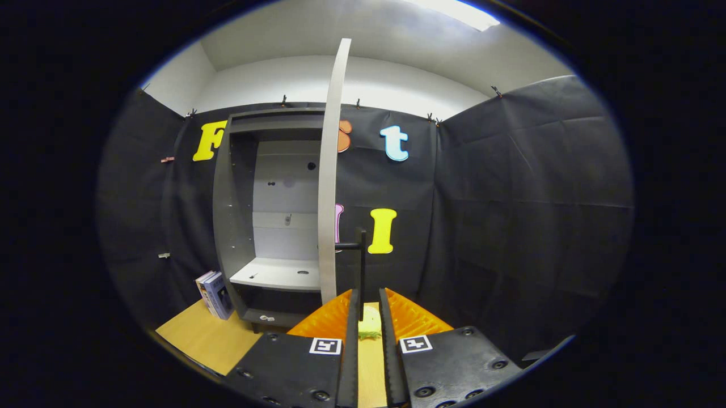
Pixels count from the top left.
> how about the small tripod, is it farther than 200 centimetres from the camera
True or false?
I can't answer that: there isn't a small tripod in the photo.
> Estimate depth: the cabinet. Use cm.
The z-distance from the camera to the cabinet is 70.5 centimetres.
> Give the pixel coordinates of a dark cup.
I don't see a dark cup.
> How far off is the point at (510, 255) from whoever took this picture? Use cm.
The depth of the point at (510, 255) is 58.5 centimetres.
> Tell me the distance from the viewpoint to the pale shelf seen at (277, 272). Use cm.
The range from the camera to the pale shelf seen at (277, 272) is 55.9 centimetres.
